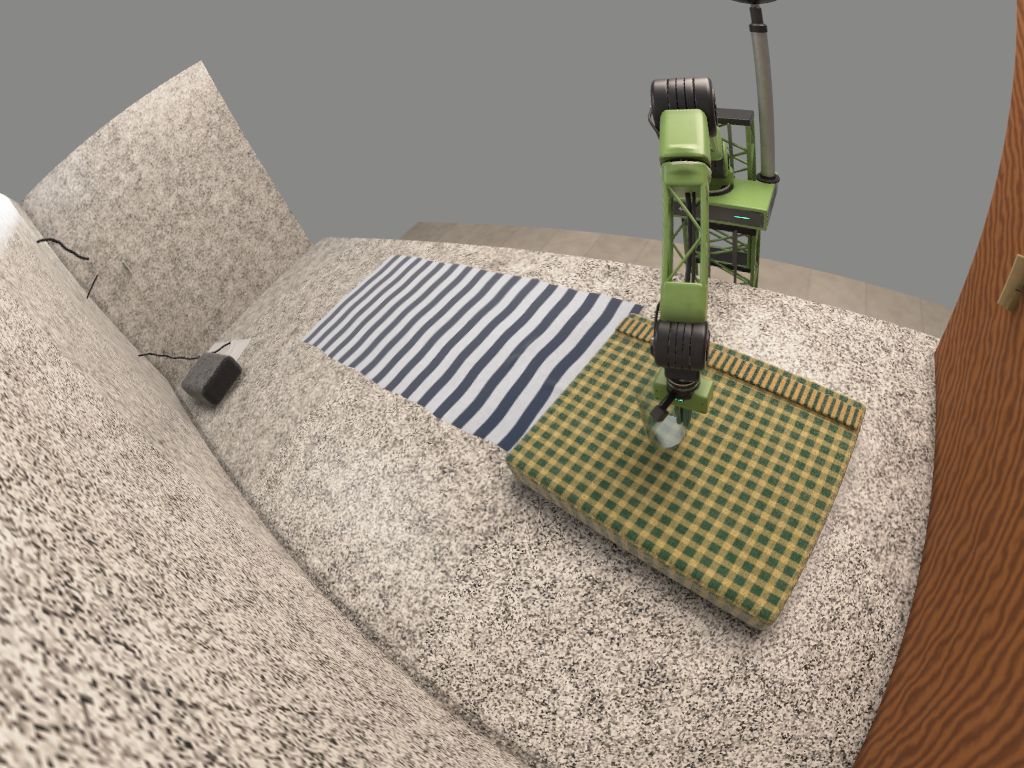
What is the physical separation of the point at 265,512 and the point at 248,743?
1221 millimetres

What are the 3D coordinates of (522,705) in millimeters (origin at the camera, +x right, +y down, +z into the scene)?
(22, 671, 753)

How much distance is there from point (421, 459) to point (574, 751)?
0.883m

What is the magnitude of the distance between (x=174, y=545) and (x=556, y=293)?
1.380 meters

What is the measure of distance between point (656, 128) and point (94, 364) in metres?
1.637

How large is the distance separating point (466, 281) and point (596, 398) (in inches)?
37.04

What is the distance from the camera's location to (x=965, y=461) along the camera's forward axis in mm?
558

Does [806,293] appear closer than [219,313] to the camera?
Yes

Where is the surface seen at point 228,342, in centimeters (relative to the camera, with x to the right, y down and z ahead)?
(-172.1, -25.2, 229.5)

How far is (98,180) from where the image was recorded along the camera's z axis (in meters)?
1.598

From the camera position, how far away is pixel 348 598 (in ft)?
3.384

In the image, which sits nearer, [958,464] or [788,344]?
[958,464]

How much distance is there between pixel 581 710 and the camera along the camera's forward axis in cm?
71.4

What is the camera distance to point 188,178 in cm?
208.4

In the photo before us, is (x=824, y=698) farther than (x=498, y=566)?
No

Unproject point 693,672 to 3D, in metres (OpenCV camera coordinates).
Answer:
(0.360, 0.572, 0.695)

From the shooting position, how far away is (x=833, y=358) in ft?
3.363

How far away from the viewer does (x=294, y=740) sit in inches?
12.77

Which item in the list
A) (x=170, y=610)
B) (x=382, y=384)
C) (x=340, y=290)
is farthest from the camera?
(x=340, y=290)

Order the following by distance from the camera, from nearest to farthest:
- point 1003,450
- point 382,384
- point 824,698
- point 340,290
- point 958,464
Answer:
1. point 1003,450
2. point 824,698
3. point 958,464
4. point 382,384
5. point 340,290

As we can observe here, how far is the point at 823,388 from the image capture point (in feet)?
2.893

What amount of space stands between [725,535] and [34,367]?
1.410m

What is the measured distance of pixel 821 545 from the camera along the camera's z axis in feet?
2.475
